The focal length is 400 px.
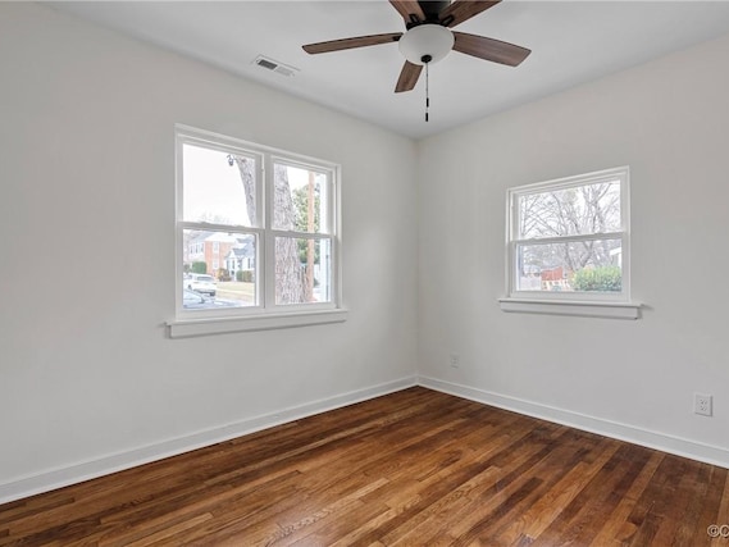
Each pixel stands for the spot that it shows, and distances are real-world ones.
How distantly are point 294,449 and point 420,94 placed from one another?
2933 millimetres

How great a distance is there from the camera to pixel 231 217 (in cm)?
313

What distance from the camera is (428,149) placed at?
4.33 meters

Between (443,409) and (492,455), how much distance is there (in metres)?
0.93

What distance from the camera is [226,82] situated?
119 inches

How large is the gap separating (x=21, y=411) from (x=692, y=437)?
4081 millimetres

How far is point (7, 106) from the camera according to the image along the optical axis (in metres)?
2.22

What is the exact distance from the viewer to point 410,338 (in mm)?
4395

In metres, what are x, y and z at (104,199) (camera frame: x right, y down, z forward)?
(-1.59, -0.45, 2.50)

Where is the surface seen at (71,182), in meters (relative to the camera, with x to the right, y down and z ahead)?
(-1.71, -0.53, 2.39)

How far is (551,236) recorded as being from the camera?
134 inches

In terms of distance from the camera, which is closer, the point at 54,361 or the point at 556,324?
the point at 54,361

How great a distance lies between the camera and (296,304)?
3.51m

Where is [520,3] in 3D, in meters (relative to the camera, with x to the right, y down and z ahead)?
(0.87, -1.51, 2.20)

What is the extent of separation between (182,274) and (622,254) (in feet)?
10.5

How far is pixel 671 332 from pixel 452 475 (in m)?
1.79

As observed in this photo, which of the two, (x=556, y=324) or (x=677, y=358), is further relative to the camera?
(x=556, y=324)

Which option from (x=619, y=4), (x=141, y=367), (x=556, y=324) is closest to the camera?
(x=619, y=4)

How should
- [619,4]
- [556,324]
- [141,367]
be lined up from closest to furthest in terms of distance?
[619,4]
[141,367]
[556,324]

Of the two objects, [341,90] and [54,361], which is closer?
[54,361]

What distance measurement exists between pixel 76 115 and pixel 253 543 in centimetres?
253

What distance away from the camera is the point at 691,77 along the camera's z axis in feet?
8.49

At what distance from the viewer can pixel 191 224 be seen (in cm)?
289
